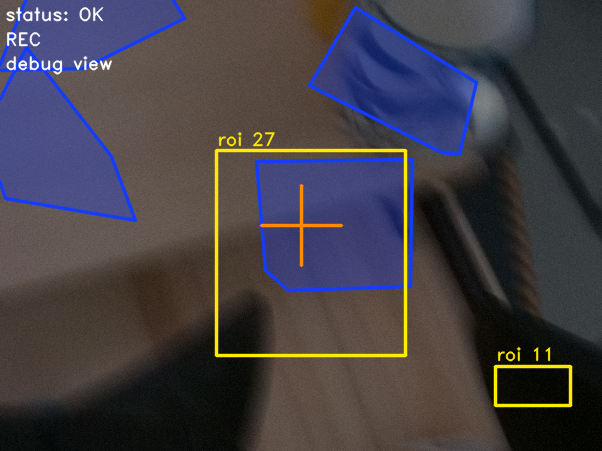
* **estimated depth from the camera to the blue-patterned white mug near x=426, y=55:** 0.200 metres
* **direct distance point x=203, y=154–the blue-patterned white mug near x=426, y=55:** 0.146 metres
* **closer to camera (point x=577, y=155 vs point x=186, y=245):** point x=186, y=245
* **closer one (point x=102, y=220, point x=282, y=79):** point x=102, y=220
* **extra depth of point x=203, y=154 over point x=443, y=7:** 0.048 metres
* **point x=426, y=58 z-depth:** 0.202 metres
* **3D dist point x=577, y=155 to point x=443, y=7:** 1.584 metres
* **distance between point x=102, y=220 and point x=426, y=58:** 0.192 metres
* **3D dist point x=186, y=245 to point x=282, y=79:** 0.132 metres
